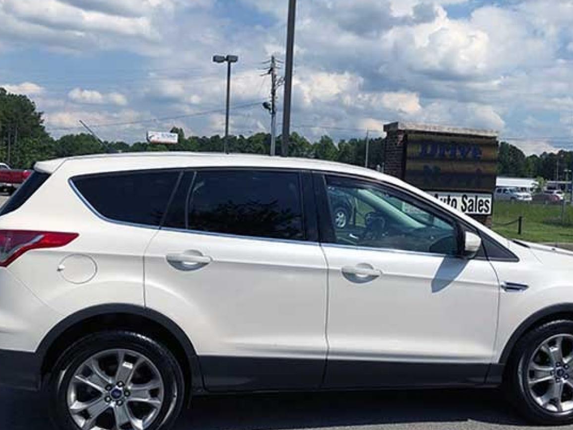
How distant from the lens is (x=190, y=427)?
4.24 m

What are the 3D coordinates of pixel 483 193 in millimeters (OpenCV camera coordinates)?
(4838, -528, 15489)

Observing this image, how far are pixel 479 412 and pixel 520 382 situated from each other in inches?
17.4

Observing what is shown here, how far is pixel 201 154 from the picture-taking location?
4340 mm

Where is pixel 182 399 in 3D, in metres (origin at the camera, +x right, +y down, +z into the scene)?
(-0.64, 1.14, 3.92)

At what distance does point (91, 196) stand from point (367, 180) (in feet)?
5.87

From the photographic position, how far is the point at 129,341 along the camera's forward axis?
3.78 m

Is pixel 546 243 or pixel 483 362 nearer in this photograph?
pixel 483 362

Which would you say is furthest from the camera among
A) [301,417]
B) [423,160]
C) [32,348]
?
[423,160]

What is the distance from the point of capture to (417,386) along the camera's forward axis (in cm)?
420

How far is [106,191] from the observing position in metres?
3.95

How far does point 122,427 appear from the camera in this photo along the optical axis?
3.83m

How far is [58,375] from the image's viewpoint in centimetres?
373

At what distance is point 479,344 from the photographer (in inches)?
165

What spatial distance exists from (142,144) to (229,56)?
779 centimetres

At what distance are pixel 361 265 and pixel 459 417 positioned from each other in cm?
143

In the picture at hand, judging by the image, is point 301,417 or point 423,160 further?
point 423,160

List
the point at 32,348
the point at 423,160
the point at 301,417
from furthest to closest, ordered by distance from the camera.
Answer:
the point at 423,160 > the point at 301,417 > the point at 32,348

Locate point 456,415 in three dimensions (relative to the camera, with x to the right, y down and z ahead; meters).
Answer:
(1.22, 1.44, 4.49)

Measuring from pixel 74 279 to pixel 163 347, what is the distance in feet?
2.15

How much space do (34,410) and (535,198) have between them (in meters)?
75.5

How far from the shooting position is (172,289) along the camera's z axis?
12.5 feet
